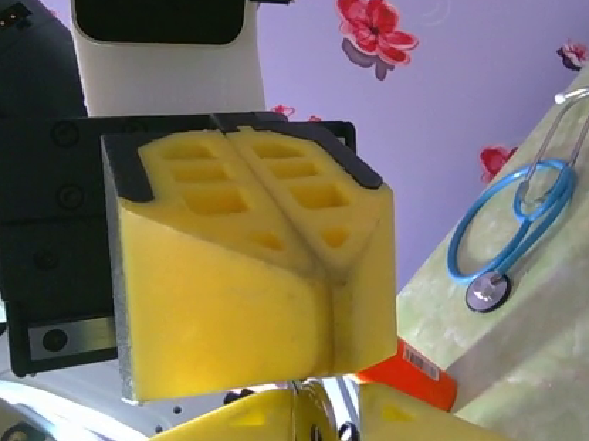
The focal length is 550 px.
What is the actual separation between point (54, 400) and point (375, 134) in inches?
18.87

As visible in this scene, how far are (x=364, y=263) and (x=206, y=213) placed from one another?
28 millimetres

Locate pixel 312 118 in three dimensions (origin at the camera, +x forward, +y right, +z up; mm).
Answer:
(707, 24, 132)

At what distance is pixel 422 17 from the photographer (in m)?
0.695

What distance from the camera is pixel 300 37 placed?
27.09 inches

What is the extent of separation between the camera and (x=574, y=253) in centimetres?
45.3

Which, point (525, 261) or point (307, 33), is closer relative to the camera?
point (525, 261)

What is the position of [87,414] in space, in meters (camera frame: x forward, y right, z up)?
(0.426, -0.156, -0.146)

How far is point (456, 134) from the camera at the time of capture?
0.727m

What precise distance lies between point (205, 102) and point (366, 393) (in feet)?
0.299

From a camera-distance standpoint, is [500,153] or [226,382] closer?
[226,382]

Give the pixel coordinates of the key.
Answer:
[312,431]

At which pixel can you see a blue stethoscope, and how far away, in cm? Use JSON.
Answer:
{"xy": [515, 223], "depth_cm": 55.6}

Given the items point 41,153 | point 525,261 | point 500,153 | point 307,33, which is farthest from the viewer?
point 500,153

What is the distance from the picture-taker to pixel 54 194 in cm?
13.2

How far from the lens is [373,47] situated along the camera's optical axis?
0.697 metres

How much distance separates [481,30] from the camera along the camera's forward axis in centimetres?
70.4

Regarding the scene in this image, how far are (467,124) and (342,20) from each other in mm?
214

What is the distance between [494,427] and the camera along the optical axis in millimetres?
408
